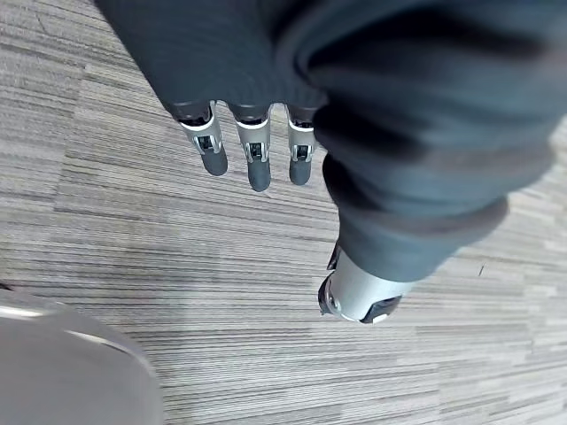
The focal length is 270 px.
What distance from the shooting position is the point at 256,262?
1.785ft

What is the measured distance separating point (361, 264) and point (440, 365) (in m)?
0.854

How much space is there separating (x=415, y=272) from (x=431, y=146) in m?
0.054

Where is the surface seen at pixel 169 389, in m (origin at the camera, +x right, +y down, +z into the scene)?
(-0.206, 0.284, 0.450)

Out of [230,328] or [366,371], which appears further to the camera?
[366,371]

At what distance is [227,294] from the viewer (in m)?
0.511

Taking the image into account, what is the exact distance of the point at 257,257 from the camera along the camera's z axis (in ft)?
1.793

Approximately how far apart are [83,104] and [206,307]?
1.343 ft

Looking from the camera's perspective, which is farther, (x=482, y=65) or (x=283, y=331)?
(x=283, y=331)

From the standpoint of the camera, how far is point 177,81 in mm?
72

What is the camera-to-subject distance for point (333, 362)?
0.601 metres

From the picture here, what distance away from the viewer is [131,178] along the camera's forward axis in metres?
0.463

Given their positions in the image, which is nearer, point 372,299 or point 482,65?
point 482,65

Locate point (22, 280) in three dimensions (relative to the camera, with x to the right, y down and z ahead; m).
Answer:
(-0.392, 0.086, 0.385)

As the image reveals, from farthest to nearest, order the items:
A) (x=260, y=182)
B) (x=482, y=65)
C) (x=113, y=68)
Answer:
(x=113, y=68)
(x=260, y=182)
(x=482, y=65)

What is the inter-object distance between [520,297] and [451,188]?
4.050 ft

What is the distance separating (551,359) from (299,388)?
1.094m

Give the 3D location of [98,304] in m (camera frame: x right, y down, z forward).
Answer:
(-0.305, 0.132, 0.421)

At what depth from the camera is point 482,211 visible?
0.067 m

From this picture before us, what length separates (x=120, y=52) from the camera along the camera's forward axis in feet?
1.582

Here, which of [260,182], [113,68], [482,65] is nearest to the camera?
[482,65]

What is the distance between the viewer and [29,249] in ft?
1.290

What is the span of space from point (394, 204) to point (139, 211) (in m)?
0.490
